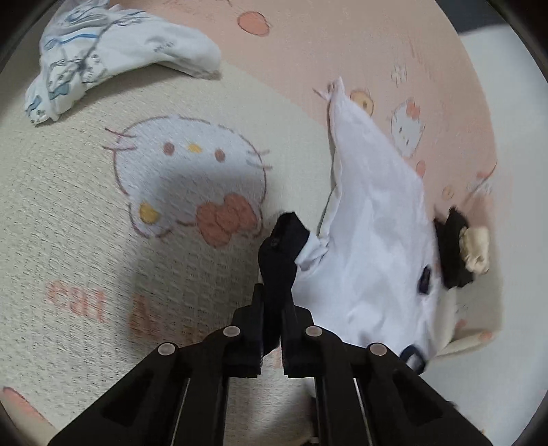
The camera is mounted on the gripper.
Work out which of the spot at pixel (253, 122) and the spot at pixel (386, 144) is closer to the camera.

spot at pixel (253, 122)

how about the spot at pixel (224, 229), is it farther than 7 centimeters from the camera

Yes

Between the spot at pixel (189, 197) and the spot at pixel (264, 167), which is at greater depth?

spot at pixel (264, 167)

Compared with the spot at pixel (326, 303), is the spot at pixel (182, 304) farther from the camera?

No

Distance, the spot at pixel (182, 304) to the spot at pixel (326, 303) (cm)? Digits only.

11.2

Let me check the distance from the spot at pixel (386, 144) to the spot at pixel (264, 167). [cm] Digits only.

36.4

What's the as-the-crow-flies distance from the spot at pixel (224, 229) to the spot at pixel (189, 197) (cm)? Digits only.

3.1

